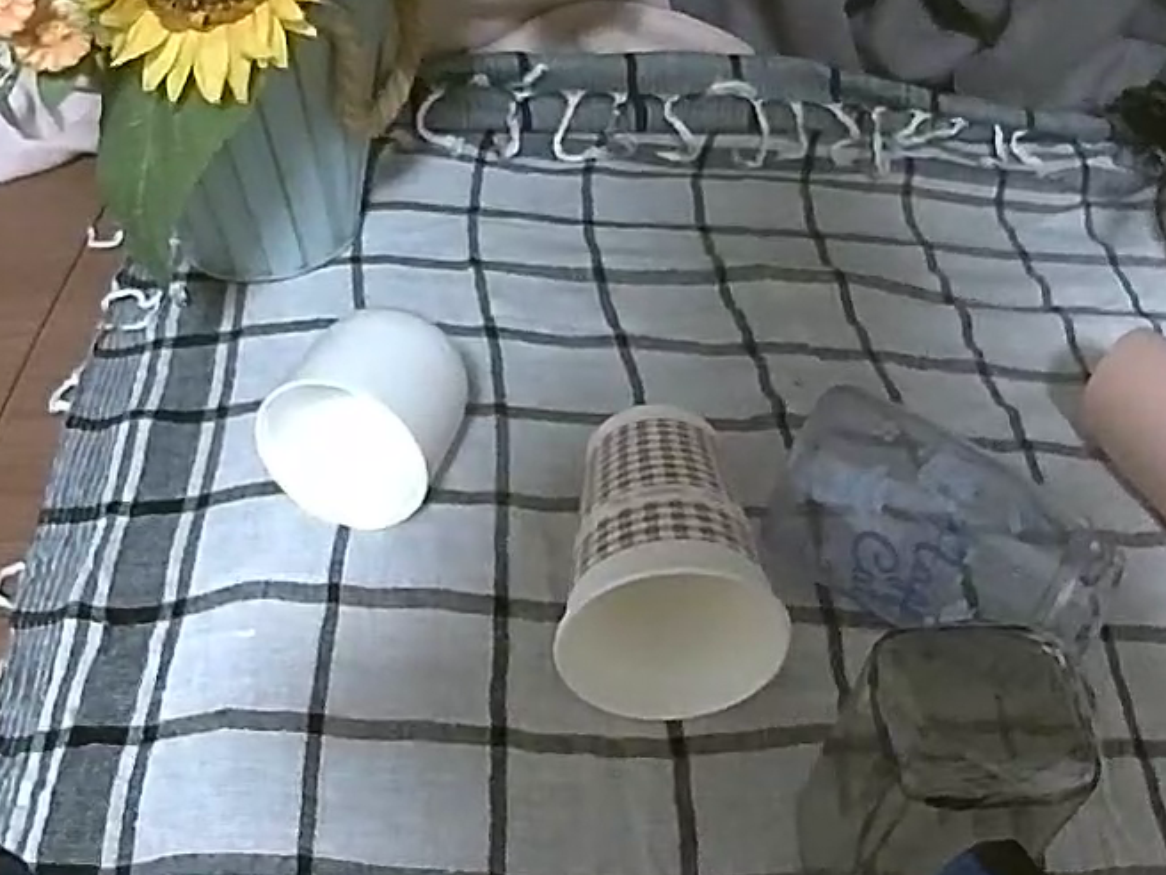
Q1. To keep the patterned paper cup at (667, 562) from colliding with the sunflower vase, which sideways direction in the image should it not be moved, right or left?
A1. Left

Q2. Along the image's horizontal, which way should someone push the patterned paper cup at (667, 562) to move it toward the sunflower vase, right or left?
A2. Left

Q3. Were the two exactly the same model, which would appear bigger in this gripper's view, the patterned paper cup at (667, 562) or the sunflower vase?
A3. The patterned paper cup

